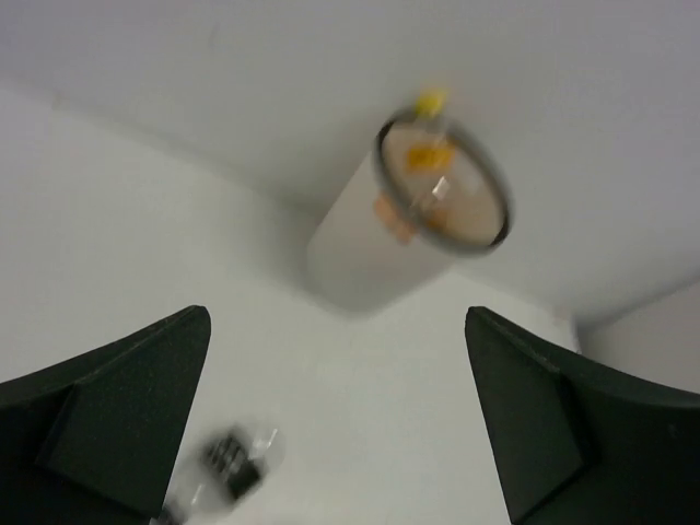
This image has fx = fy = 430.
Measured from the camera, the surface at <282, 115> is 56.3 cm away.
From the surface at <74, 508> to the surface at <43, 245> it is 50.1 cm.
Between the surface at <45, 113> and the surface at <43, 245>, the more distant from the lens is the surface at <45, 113>.
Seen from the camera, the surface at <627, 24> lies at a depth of 43.9 cm.
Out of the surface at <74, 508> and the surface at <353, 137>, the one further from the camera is the surface at <353, 137>.
